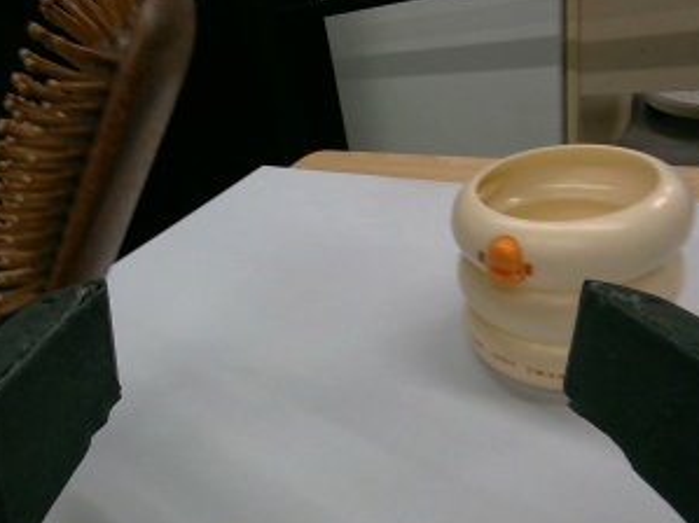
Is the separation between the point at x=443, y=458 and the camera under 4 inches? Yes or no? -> No.
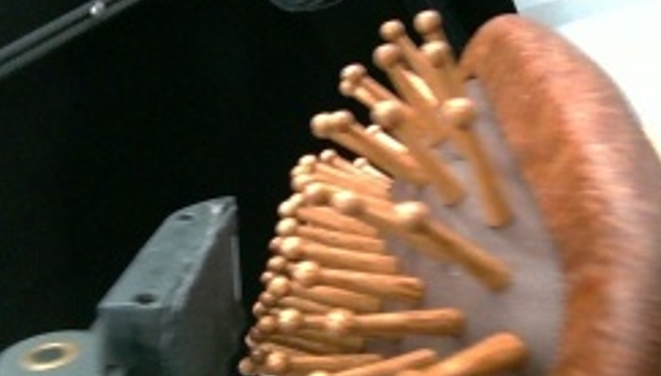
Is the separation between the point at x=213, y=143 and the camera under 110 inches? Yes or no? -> Yes.
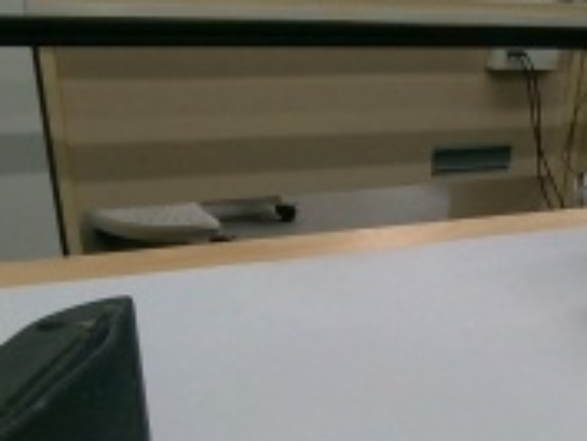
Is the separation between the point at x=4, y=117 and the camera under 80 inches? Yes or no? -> Yes.
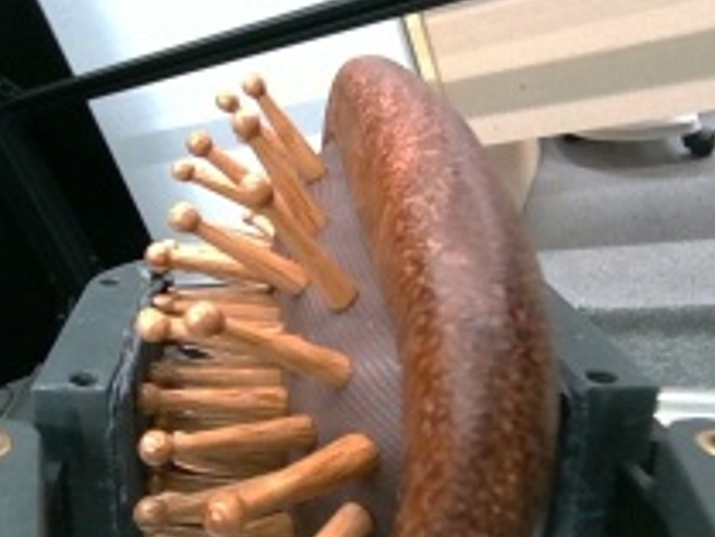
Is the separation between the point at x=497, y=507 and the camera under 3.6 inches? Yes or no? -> Yes.
